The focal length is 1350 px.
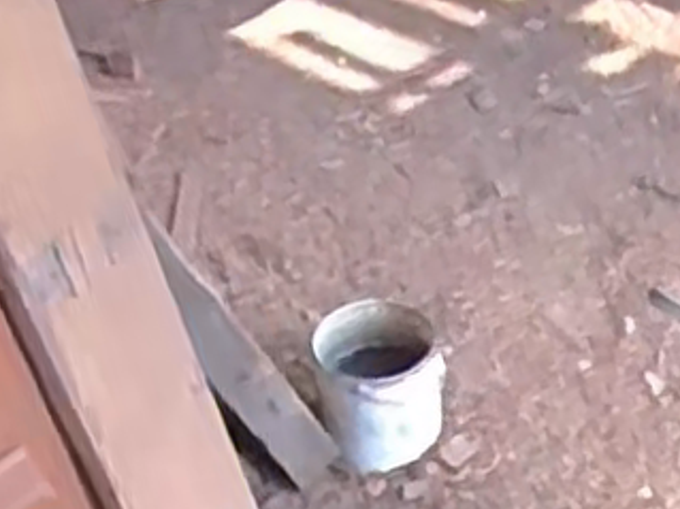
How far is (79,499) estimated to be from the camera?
1.230m

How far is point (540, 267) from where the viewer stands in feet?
7.346

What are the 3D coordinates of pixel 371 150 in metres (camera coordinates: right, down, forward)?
(0.062, -0.202, 2.616)

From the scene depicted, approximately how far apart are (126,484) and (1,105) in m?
0.403

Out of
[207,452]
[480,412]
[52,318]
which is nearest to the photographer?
[52,318]

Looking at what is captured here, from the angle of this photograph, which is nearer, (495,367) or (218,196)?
(495,367)

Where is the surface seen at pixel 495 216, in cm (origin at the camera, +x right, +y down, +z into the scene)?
(27.4, -6.8, 237.1)

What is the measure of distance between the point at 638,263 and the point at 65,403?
1.249m

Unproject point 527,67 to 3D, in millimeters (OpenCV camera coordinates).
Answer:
(383, -385, 2741)

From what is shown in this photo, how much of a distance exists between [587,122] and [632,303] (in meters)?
0.566

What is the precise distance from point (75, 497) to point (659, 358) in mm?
1060

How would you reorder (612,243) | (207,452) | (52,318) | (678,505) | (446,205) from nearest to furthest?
(52,318) < (207,452) < (678,505) < (612,243) < (446,205)

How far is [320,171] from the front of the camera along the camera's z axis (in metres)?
2.579

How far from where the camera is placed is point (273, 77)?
286.8cm

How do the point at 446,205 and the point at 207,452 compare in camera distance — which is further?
the point at 446,205

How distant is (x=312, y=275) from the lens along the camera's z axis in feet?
7.373

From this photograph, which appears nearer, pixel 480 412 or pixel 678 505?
pixel 678 505

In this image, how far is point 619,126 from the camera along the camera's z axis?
8.387 feet

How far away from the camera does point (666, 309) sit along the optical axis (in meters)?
2.110

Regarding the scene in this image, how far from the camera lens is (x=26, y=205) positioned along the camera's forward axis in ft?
3.698

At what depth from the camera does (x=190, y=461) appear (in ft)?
4.460

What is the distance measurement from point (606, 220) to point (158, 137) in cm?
91.0

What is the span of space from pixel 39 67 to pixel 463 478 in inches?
38.18
